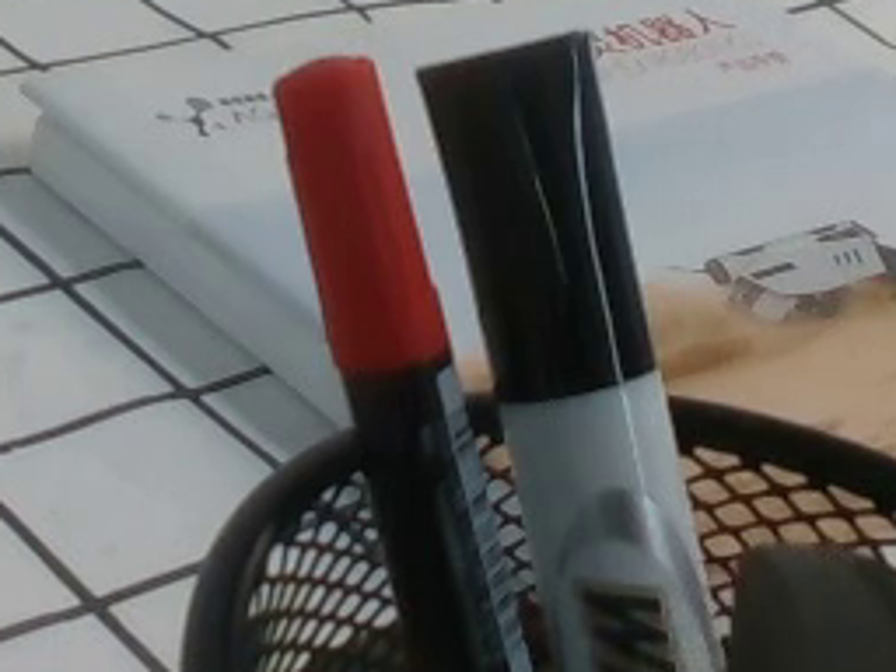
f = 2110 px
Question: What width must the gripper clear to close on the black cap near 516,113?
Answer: 14 mm

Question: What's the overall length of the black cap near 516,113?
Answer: 30 mm

